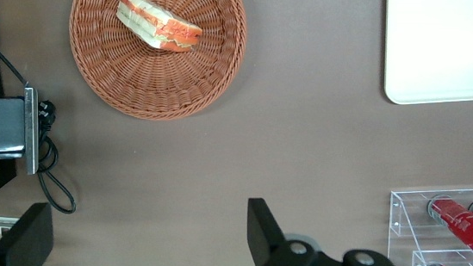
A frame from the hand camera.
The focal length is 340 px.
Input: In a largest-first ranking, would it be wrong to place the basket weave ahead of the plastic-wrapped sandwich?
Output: no
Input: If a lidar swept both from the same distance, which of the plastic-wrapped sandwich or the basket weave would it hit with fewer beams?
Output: the plastic-wrapped sandwich
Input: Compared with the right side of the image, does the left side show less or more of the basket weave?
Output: more
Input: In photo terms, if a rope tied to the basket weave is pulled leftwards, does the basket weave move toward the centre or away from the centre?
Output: away from the centre
